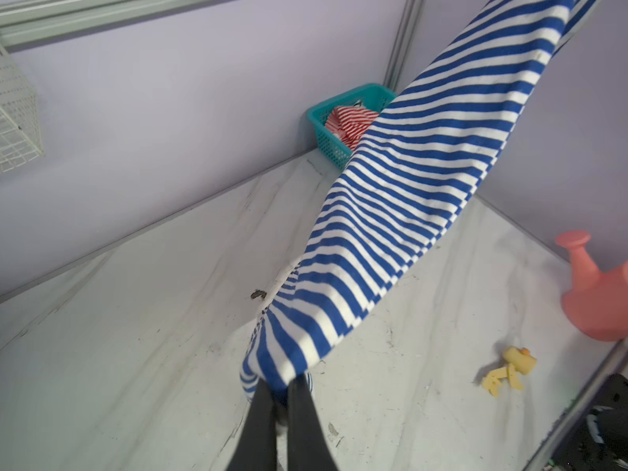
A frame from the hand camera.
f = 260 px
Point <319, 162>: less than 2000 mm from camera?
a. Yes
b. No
a
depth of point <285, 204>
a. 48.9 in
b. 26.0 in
b
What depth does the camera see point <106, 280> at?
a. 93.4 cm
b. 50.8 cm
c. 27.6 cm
b
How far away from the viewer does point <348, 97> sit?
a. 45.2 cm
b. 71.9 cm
b
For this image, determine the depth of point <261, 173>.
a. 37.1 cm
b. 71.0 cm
b
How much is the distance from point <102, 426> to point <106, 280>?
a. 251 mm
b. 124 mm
a
